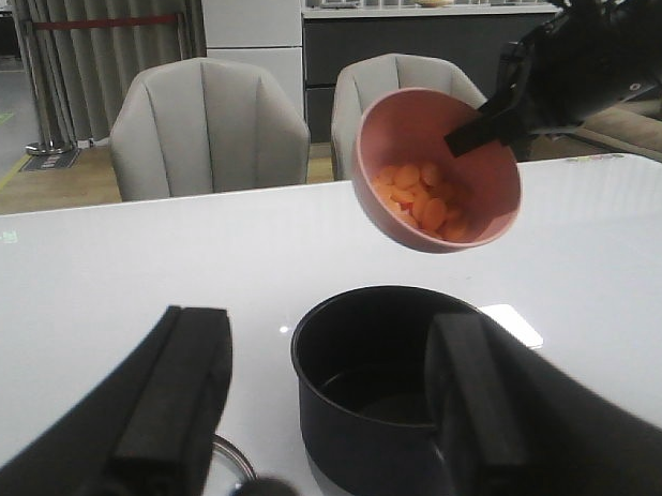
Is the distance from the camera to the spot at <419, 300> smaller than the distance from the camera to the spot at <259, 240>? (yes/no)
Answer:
yes
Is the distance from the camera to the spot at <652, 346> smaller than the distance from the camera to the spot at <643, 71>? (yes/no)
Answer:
no
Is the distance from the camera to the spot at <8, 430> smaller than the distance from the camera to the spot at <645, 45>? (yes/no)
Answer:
no
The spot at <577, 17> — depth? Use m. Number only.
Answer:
0.330
